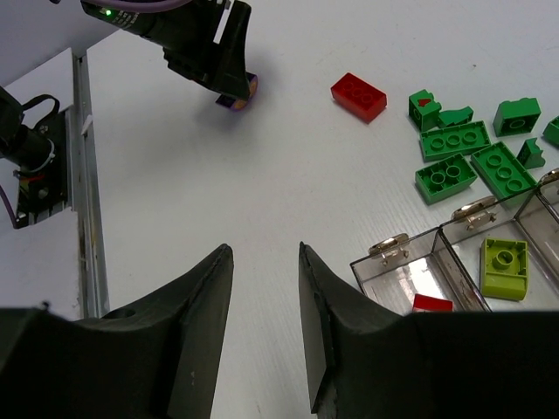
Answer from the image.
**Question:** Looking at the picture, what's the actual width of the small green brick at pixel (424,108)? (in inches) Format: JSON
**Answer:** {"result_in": 1.4}

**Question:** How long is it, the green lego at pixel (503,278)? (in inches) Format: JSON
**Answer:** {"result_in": 1.9}

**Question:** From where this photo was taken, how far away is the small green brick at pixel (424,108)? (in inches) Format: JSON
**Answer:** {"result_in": 14.3}

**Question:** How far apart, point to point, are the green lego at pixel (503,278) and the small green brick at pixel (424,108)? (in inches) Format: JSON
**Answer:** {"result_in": 7.4}

